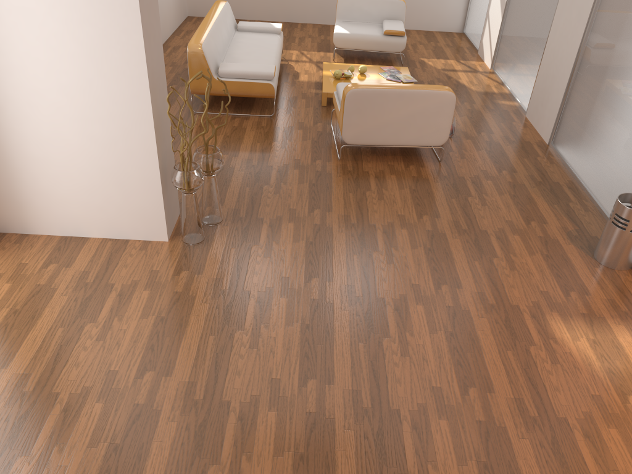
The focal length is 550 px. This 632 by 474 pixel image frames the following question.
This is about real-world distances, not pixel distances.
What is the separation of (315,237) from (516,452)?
185 cm

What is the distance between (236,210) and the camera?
3.96 m

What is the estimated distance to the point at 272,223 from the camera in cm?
384

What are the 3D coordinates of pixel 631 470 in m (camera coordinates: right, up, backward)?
(1.38, -1.02, -2.40)

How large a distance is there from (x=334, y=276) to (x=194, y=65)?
280cm

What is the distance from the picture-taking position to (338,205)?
410 cm

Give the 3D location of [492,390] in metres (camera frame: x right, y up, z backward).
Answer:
(0.88, -0.76, -2.72)

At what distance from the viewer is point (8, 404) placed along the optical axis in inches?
98.6

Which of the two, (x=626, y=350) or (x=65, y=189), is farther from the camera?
(x=65, y=189)

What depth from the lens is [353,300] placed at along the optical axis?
3.22m

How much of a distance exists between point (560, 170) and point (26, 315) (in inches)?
167

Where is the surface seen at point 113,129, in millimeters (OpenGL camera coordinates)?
(-1167, 618, -3159)

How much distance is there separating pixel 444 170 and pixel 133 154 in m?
2.60

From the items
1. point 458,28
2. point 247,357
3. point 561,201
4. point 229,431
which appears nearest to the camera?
point 229,431

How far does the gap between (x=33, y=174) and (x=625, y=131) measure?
4.03 m

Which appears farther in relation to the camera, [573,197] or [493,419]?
[573,197]

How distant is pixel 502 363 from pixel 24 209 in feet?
9.89

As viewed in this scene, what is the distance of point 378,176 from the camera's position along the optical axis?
4.50 metres

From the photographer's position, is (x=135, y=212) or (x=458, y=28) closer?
(x=135, y=212)

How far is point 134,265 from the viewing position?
11.1 ft

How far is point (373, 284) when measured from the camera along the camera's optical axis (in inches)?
132

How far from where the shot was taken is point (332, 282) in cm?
335

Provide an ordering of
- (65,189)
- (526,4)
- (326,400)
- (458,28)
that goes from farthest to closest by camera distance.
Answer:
(458,28), (526,4), (65,189), (326,400)
